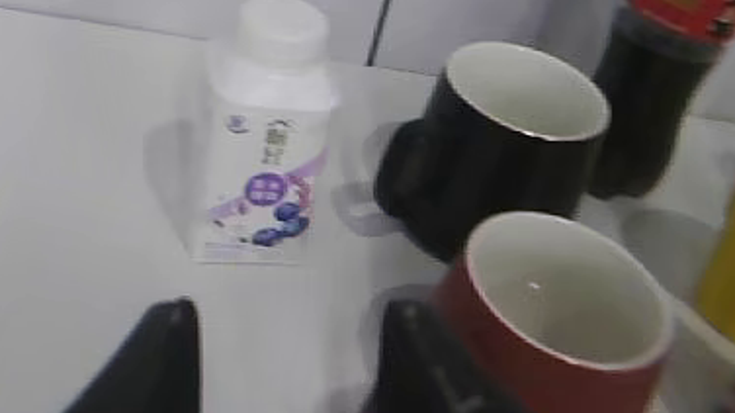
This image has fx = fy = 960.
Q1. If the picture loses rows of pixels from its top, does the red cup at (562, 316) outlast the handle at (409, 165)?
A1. yes

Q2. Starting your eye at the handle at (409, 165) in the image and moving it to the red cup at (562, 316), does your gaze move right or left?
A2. right

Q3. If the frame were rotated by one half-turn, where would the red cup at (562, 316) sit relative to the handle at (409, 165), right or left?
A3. left

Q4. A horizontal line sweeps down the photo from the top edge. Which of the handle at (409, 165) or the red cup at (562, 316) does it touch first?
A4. the handle

